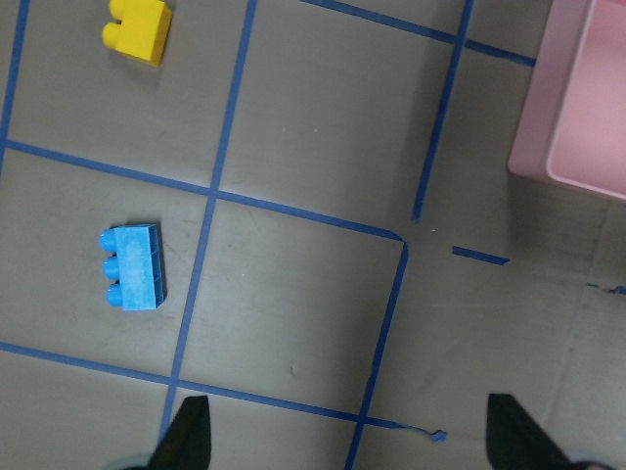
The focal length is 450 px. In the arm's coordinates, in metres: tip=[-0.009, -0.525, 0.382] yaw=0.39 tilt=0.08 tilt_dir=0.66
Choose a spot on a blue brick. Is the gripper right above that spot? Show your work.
Blue brick: at (133, 266)
Spot straight below the gripper: (304, 255)
Gap right in the picture ≈ -0.192 m
Gap up in the picture ≈ -0.003 m
Picture right, in the arm's axes = (cos(yaw), sin(yaw)) = (cos(0.39), sin(0.39)) = (0.925, 0.380)
Picture up, in the arm's axes = (-sin(yaw), cos(yaw)) = (-0.380, 0.925)
Move = gap right × picture right + gap up × picture up = -0.192 × (0.925, 0.380) + (-0.003) × (-0.380, 0.925) = (-0.176, -0.076) m
Target = tip + move = (-0.009, -0.525) + (-0.176, -0.076) = (-0.185, -0.601) m
Length of the move = √((-0.176)² + (-0.076)²) = 0.192 m
Lined up (within 0.02 m)? 0.192 ≥ 0.02, so no
